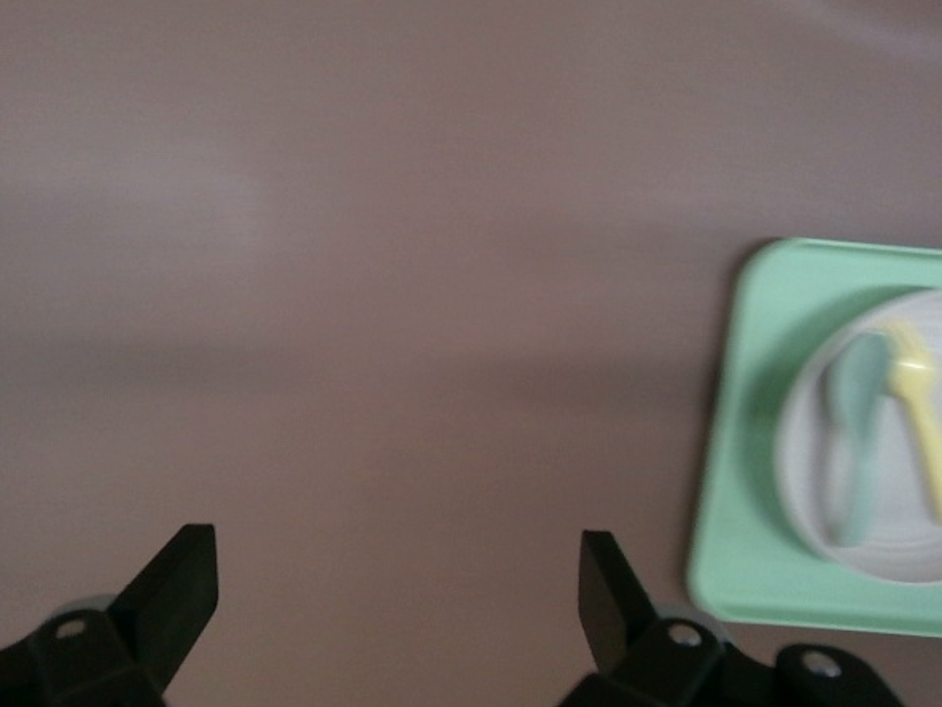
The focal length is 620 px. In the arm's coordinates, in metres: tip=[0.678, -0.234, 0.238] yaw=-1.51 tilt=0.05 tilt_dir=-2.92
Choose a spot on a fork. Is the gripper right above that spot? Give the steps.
Fork: pixel (918, 405)
Spot straight below the gripper: (419, 376)
Error right in the picture: about 0.317 m
Error up in the picture: about -0.022 m
Picture right, in the arm's axes = (cos(yaw), sin(yaw)) = (cos(-1.51), sin(-1.51)) = (0.061, -0.998)
Picture up, in the arm's axes = (-sin(yaw), cos(yaw)) = (0.998, 0.061)
Move = error right * picture right + error up * picture up = 0.317 * (0.061, -0.998) + (-0.022) * (0.998, 0.061) = (-0.003, -0.318) m
New position = tip + move = (0.678, -0.234) + (-0.003, -0.318) = (0.675, -0.552) m
Distance to move = sqrt((-0.003)^2 + (-0.318)^2) = 0.318 m
Lined up (within 0.02 m)? 0.318 >= 0.02, so no
